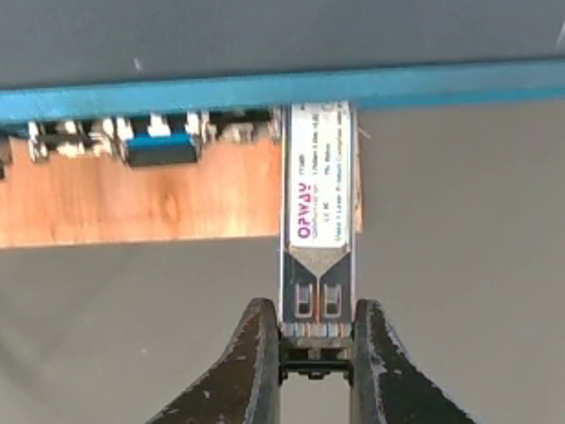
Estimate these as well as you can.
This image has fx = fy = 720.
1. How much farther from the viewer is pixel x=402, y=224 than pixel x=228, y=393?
329 millimetres
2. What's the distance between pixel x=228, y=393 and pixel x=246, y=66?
53 millimetres
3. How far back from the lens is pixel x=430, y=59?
121 millimetres
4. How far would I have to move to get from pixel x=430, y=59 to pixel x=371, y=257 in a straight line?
308 millimetres
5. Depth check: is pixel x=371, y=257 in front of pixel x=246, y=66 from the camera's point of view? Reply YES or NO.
NO
